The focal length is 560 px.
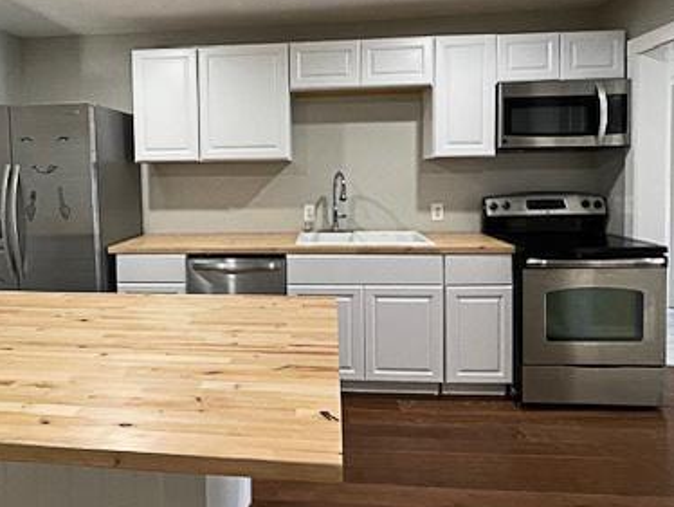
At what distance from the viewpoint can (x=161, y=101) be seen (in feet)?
11.3

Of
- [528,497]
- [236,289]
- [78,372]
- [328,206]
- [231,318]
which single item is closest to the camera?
[78,372]

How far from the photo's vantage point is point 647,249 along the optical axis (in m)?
3.15

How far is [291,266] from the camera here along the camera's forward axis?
327 cm

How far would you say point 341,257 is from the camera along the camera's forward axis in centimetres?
327

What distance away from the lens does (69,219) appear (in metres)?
3.04

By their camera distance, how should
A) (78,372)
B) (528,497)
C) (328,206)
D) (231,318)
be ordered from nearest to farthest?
(78,372) < (231,318) < (528,497) < (328,206)

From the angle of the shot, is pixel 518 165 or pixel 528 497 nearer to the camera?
pixel 528 497

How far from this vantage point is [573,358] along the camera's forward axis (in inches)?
128

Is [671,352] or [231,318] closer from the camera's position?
[231,318]

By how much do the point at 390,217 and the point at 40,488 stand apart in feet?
9.53

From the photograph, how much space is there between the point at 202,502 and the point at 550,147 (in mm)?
2918

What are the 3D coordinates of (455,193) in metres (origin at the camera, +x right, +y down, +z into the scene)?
(0.79, -0.42, 3.89)

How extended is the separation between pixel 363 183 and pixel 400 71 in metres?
0.81

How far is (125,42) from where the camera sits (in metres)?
3.72

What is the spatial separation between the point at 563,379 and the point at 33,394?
285 centimetres

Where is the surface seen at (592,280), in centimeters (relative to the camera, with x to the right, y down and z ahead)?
(135, 13, 318)

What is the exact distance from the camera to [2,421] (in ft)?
3.22

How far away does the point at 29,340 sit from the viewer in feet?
4.69

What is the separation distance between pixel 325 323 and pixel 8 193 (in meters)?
2.33

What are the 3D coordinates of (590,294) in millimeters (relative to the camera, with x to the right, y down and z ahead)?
(1352, 205, 3207)

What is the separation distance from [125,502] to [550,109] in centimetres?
311

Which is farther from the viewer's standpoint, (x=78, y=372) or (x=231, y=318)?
(x=231, y=318)
